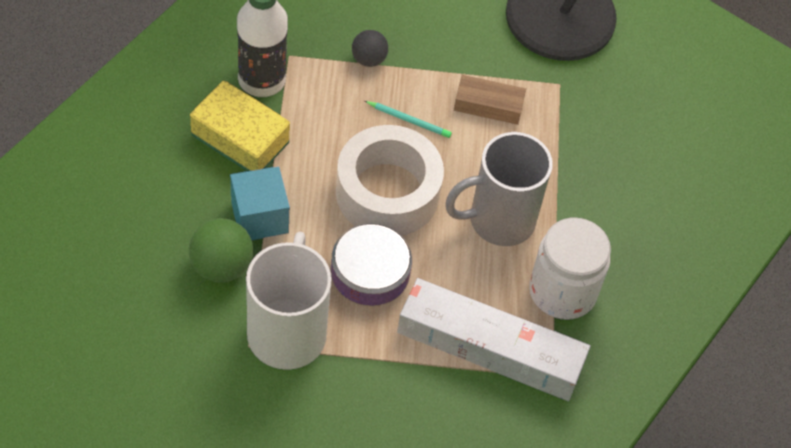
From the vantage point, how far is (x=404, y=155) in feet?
5.819

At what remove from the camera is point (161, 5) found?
2.803 metres

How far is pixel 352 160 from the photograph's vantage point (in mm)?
1737

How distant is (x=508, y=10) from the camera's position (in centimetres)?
190.8

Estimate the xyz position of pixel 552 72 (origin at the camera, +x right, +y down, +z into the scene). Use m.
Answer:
(0.183, -0.177, 1.884)

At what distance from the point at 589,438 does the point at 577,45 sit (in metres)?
0.492

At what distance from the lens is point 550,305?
1.686 meters

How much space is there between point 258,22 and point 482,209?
31.2 centimetres

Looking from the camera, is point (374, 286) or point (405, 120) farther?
point (405, 120)

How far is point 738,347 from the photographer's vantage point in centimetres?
252.8

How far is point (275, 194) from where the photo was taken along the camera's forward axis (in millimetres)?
1701

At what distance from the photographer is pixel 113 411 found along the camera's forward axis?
63.66 inches

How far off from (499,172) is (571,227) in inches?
5.17

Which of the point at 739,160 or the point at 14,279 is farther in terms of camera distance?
the point at 739,160

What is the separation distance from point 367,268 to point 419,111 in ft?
0.786

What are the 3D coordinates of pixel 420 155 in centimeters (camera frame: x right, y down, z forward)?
(2.7, -7.4, 174.9)

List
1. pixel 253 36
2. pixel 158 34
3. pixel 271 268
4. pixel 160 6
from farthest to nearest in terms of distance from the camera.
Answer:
pixel 160 6 > pixel 158 34 > pixel 253 36 > pixel 271 268
